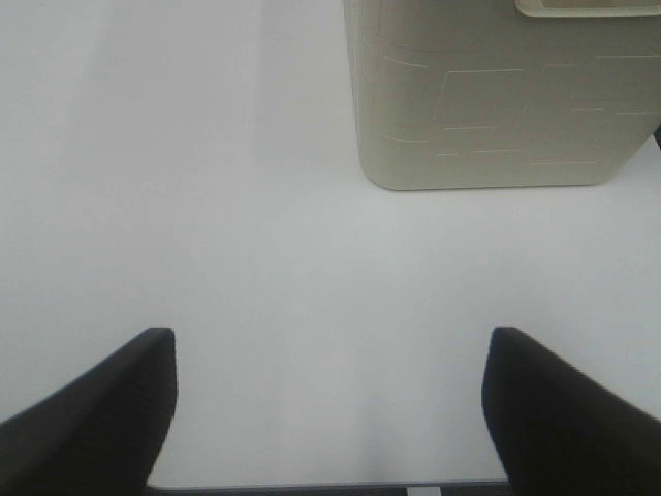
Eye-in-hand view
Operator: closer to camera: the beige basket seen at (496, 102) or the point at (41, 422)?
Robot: The point at (41, 422).
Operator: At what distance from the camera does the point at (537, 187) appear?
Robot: 42 cm.
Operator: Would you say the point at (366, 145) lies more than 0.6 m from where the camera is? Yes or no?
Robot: No.
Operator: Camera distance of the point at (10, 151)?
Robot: 43 cm.
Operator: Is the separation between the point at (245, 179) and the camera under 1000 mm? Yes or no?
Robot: Yes.
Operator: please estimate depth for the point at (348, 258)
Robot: 38 cm.
